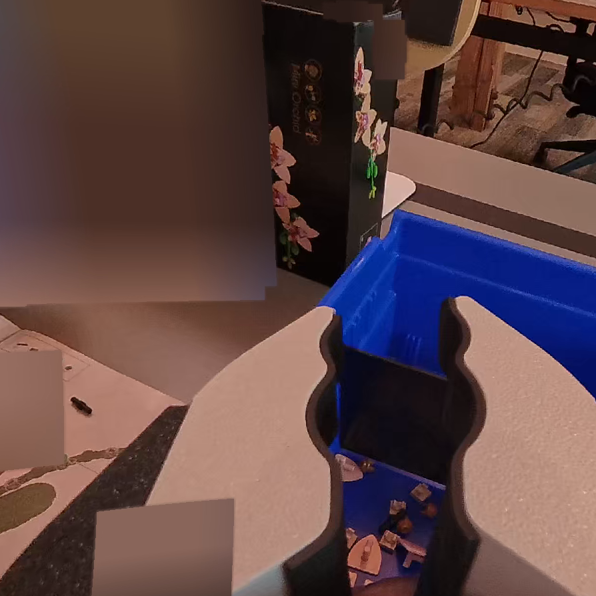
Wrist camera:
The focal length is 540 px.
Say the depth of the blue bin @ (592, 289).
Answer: 0.270 metres.
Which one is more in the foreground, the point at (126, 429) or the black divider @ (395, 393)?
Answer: The black divider @ (395, 393).
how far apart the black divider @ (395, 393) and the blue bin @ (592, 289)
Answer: 0.126 metres.
